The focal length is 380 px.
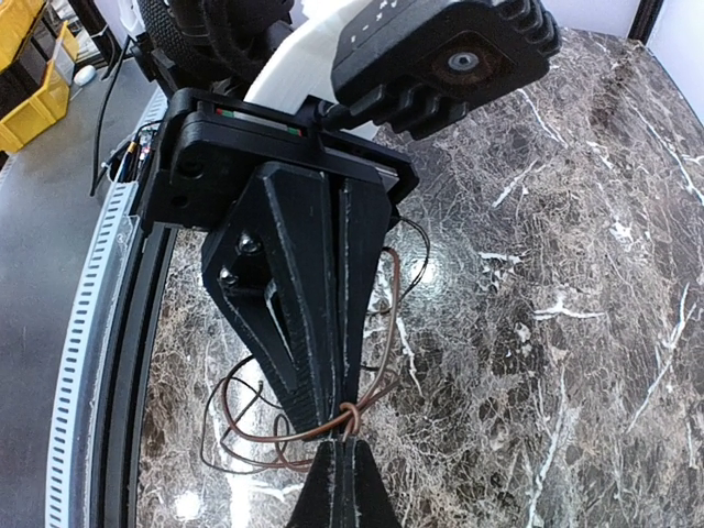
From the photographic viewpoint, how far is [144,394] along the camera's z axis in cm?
30.0

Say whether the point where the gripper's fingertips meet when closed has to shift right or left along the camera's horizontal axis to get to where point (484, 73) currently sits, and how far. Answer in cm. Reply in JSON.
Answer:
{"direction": "right", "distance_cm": 3.3}

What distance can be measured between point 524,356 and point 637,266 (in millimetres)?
158

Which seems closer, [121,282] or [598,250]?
[598,250]

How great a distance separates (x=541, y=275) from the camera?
0.301m

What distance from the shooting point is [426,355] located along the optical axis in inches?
11.32

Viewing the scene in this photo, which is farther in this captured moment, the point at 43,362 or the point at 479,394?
the point at 43,362

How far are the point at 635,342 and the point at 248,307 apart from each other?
1.069ft

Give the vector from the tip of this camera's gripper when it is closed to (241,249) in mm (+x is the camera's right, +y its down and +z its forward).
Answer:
(-32, -57, 23)

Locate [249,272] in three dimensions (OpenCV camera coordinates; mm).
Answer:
(-32, 3, 128)

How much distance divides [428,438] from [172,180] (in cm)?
24.8

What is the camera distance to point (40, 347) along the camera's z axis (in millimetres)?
331

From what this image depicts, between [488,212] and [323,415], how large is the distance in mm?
291

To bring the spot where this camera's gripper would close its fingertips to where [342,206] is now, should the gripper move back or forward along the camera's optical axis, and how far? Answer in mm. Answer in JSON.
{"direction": "forward", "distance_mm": 21}

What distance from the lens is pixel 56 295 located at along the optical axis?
35.8 cm

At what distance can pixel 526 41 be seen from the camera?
0.208ft

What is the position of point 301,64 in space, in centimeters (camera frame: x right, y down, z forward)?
(-1.2, -6.2, 10.5)

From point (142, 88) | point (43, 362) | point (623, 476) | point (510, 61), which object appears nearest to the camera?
point (510, 61)

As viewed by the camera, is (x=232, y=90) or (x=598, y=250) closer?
(x=232, y=90)

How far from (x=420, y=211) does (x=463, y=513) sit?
262 mm

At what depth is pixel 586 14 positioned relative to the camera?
0.480 metres

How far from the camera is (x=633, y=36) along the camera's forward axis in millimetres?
472

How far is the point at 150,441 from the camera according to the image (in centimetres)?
28.0

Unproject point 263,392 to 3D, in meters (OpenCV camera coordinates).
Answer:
(-0.064, 0.103, 0.290)

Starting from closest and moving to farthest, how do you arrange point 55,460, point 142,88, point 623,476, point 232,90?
1. point 232,90
2. point 623,476
3. point 55,460
4. point 142,88

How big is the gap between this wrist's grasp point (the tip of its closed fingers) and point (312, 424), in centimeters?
1.3

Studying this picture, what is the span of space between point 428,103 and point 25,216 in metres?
0.606
